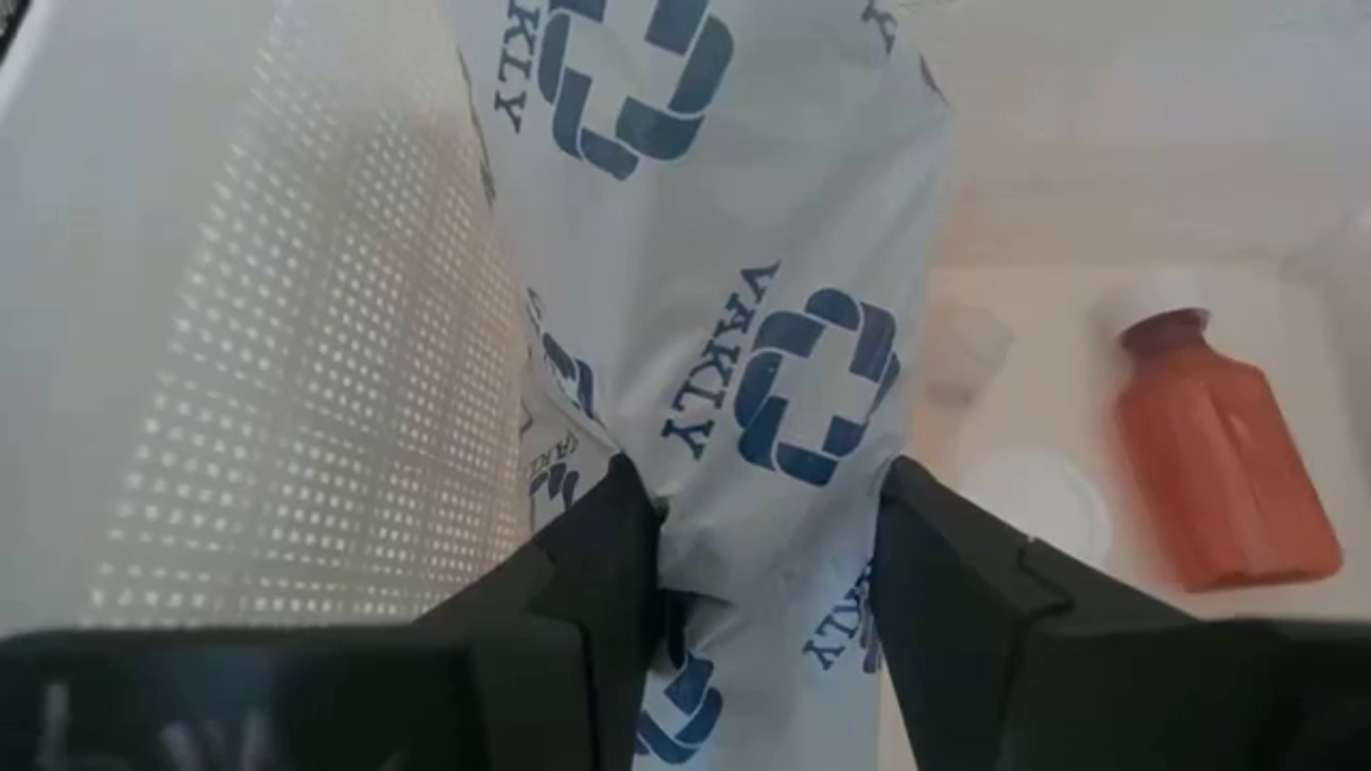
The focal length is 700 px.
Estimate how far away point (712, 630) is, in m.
0.091
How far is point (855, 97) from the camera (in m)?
0.082
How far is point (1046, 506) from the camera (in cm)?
23.6
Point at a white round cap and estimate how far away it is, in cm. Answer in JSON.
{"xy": [1037, 504], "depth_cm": 23.7}
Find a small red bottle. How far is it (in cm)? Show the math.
Location: (1211, 437)
Edges: (1148, 320), (1265, 582)
Size in pixels = sqrt((1265 - 1148)^2 + (582 - 320)^2) = 287 px
Physical size: about 9.3 cm
Distance = focal length * physical size / size in pixels = 700 * 9.3 / 287 = 22.7 cm
